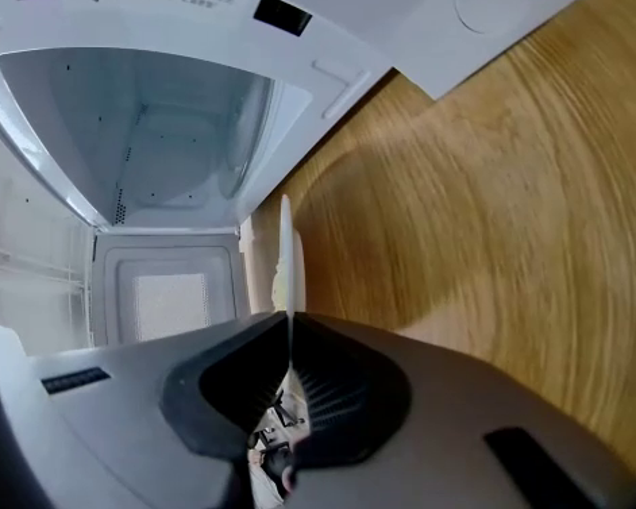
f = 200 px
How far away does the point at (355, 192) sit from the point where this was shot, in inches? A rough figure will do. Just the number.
6

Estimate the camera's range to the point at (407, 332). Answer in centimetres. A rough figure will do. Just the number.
13

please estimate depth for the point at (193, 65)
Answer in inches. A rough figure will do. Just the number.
8

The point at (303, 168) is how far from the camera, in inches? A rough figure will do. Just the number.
8

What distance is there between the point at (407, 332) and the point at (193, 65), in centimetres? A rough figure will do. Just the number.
46

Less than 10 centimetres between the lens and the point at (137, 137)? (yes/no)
no

